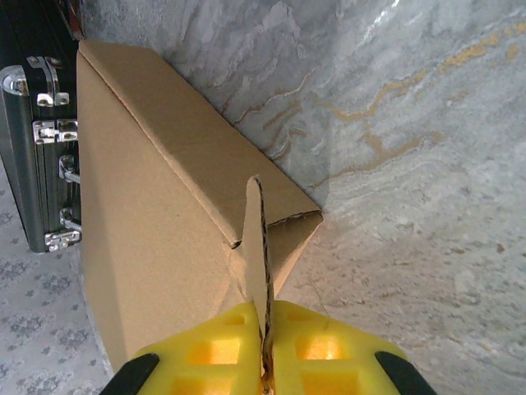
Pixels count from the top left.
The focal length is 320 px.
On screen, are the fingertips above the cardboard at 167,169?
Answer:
no
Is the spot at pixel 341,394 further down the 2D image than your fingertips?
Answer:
yes
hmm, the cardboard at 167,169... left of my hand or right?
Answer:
left
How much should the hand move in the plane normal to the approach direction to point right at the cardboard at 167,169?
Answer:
left: 36 millimeters / up: 32 millimeters
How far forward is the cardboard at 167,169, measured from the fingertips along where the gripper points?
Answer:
40 millimeters
